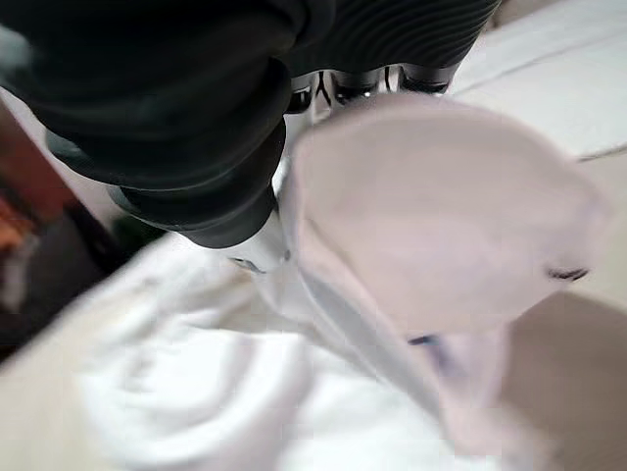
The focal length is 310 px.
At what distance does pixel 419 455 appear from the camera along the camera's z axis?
116mm

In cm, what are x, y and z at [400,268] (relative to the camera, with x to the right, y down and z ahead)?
(3.8, 0.7, 11.6)

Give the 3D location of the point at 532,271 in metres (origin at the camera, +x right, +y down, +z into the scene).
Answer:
(0.091, 0.008, 0.121)

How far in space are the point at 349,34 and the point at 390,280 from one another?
79 mm

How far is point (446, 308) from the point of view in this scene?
122mm

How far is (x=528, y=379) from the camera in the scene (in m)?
0.119

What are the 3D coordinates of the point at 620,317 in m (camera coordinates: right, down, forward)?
(0.133, 0.028, 0.126)

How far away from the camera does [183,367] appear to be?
0.849ft

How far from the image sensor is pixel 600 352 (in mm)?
118

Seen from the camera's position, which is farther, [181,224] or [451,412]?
[451,412]

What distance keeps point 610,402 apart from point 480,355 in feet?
0.139

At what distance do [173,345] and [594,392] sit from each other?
0.943ft

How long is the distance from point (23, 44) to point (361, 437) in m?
0.157

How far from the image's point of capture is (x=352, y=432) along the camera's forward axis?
13.7 cm

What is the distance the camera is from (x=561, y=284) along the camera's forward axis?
0.399 feet

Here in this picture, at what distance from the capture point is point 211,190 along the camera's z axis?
7.0cm

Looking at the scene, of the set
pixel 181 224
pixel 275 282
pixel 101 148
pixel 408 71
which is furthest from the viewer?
pixel 275 282

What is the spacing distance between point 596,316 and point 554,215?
53 millimetres

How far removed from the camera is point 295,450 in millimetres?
145

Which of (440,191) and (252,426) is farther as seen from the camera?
(252,426)

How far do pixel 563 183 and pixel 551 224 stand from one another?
15mm

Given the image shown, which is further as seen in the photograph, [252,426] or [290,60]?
[252,426]

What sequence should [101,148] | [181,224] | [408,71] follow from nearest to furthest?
[101,148], [181,224], [408,71]
